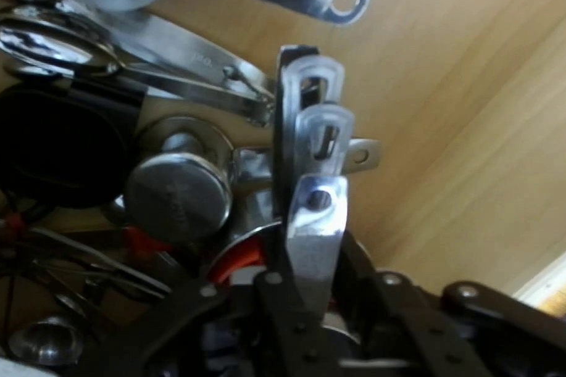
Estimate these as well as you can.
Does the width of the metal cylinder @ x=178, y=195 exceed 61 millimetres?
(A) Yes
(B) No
B
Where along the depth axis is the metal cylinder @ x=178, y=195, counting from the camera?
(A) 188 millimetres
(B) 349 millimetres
A
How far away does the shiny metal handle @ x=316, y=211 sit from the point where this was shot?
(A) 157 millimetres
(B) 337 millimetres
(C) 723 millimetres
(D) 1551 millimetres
A
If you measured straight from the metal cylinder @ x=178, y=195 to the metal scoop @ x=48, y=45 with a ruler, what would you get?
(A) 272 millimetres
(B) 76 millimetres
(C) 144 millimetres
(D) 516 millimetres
B
